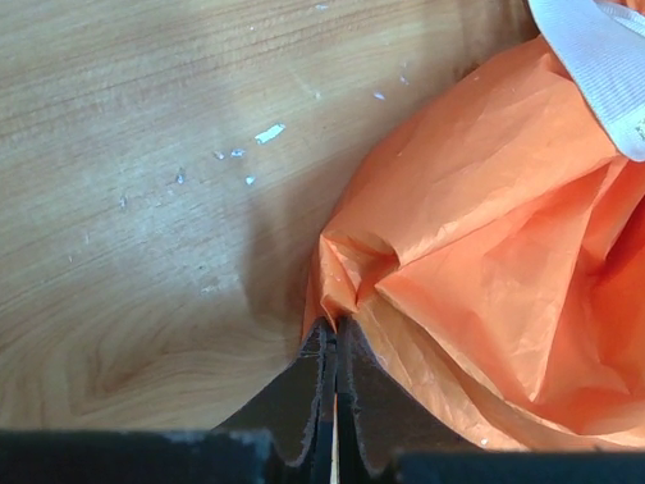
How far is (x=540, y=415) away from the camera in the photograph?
0.455ft

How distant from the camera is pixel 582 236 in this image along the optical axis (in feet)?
0.552

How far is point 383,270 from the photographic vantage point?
135mm

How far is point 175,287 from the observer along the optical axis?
0.134m

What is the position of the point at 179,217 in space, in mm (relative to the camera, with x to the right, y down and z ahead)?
(-34, -6, 134)

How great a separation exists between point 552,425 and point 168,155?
0.117 metres

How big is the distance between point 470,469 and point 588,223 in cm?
14.3

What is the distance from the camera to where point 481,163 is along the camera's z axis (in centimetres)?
13.7

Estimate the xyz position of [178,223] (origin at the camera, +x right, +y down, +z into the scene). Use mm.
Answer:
(-34, -4, 134)

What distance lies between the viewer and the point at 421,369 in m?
0.141

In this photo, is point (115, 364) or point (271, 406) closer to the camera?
point (271, 406)

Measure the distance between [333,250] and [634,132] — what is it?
0.283 feet

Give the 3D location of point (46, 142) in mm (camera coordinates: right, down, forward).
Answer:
(-57, -21, 117)

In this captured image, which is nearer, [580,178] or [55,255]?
[55,255]

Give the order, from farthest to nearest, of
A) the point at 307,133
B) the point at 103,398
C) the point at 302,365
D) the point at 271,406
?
1. the point at 307,133
2. the point at 103,398
3. the point at 302,365
4. the point at 271,406

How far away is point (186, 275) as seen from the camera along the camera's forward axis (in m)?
0.135

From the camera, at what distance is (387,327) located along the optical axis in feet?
0.457

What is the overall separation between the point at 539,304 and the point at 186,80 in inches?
4.22

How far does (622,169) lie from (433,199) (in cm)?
6.9

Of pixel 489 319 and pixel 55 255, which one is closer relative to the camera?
pixel 55 255

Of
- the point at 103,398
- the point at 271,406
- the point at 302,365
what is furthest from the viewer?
the point at 103,398

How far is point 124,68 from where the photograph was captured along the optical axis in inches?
4.90

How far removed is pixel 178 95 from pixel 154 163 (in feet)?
0.056
